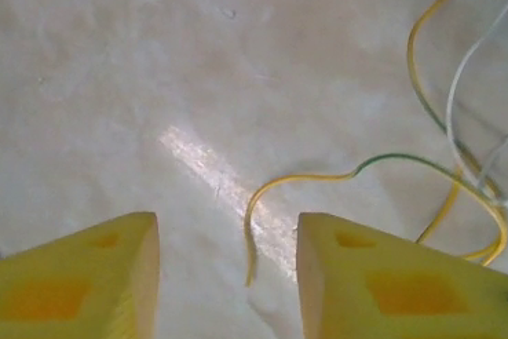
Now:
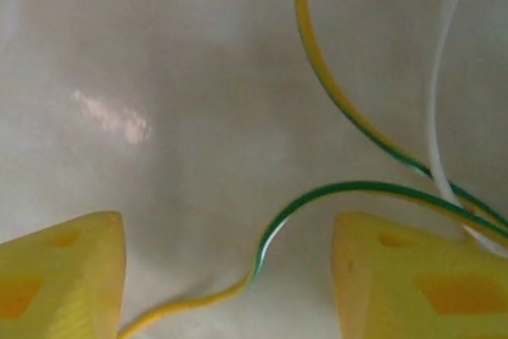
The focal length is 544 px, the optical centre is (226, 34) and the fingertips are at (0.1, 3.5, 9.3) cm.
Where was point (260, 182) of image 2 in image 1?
[365, 117]
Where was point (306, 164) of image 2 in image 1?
[389, 112]
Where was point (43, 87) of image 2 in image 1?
[271, 49]
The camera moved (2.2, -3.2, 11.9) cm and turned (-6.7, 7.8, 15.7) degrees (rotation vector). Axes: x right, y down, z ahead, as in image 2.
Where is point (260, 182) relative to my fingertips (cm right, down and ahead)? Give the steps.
Same point in image 1: (365, 117)
Lens distortion: small
Without the rotation = (365, 117) rotated by (6.7, -7.8, -15.7) degrees = (296, 23)
Parallax in y = 23 - 182 = -159 px
Pixels from centre = 23 - 34 = -11 px
Depth = (focal length × move down - pixels from centre × move ahead) / parallax = (544 × (-3.2) - (-11) × 11.9) / (-159) = (-1740.8 - (-130.9)) / (-159) = -1609.9 / (-159) = 10.1 cm
Right of the camera = (x - centre x) × depth / focal length = (260 - 226) × 10.1 / 544 = 0.6 cm
Down from the camera = (y - centre y) × depth / focal length = (182 - 34) × 10.1 / 544 = 2.7 cm
From the fingertips = (right, down, depth) - fingertips = (0.6, 2.7, 10.1) - (0.1, 3.5, 9.3) = (0.5, -0.8, 0.8) cm
Between the fingers? maybe
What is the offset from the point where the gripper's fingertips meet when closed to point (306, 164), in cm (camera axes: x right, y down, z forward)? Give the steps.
Same point in image 1: (389, 112)
Lens distortion: small
Without the rotation = (389, 112) rotated by (6.7, -7.8, -15.7) degrees = (317, 12)
Parallax in y = 12 - 164 = -152 px
Pixels from centre = 12 - 34 = -22 px
Depth = (focal length × move down - pixels from centre × move ahead) / parallax = (544 × (-3.2) - (-22) × 11.9) / (-152) = (-1740.8 - (-261.8)) / (-152) = -1479 / (-152) = 9.7 cm
Right of the camera = (x - centre x) × depth / focal length = (306 - 226) × 9.7 / 544 = 1.4 cm
Down from the camera = (y - centre y) × depth / focal length = (164 - 34) × 9.7 / 544 = 2.3 cm
From the fingertips = (right, down, depth) - fingertips = (1.4, 2.3, 9.7) - (0.1, 3.5, 9.3) = (1.3, -1.2, 0.4) cm
Between the fingers? maybe
